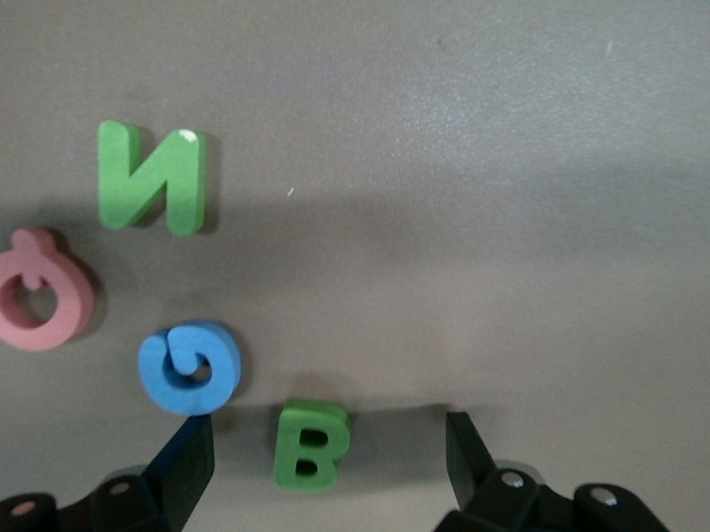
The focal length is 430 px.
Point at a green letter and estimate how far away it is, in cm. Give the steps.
Location: (171, 172)
Opposite edges: (99, 173), (203, 183)
Apparent size = sqrt((203 - 99)^2 + (183 - 173)^2) = 104 px
Physical size ≈ 3.0 cm
Distance from the camera = focal length * physical size / apparent size = 430 * 3.0 / 104 = 12.4 cm
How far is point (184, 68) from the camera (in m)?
0.127
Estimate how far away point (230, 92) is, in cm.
12.8
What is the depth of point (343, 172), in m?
0.134
